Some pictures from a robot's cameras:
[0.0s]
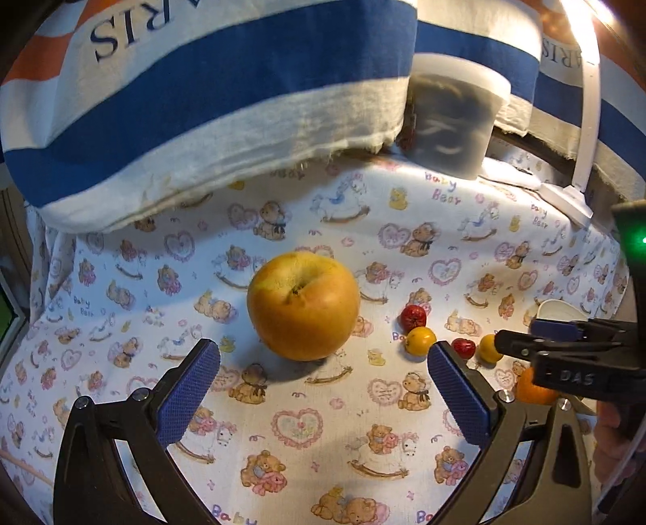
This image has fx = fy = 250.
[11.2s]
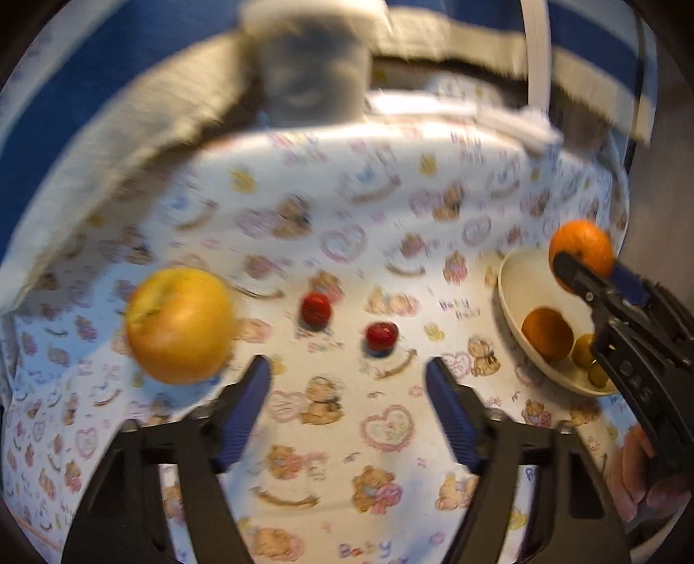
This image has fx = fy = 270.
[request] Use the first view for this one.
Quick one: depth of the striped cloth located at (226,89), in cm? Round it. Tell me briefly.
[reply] Maybe 11 centimetres.
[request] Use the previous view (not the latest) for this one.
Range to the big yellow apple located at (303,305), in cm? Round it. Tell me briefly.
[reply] I'd say 15 centimetres.
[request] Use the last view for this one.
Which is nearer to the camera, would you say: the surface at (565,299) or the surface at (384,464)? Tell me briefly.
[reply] The closer one is the surface at (384,464).
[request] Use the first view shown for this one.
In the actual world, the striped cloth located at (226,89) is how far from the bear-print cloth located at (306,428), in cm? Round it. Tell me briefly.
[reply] approx 23 centimetres
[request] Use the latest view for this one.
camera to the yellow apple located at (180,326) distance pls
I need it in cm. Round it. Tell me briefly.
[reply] Somewhere near 14 centimetres.
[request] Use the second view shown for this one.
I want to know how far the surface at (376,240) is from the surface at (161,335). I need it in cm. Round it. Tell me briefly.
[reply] I'd say 18 centimetres.
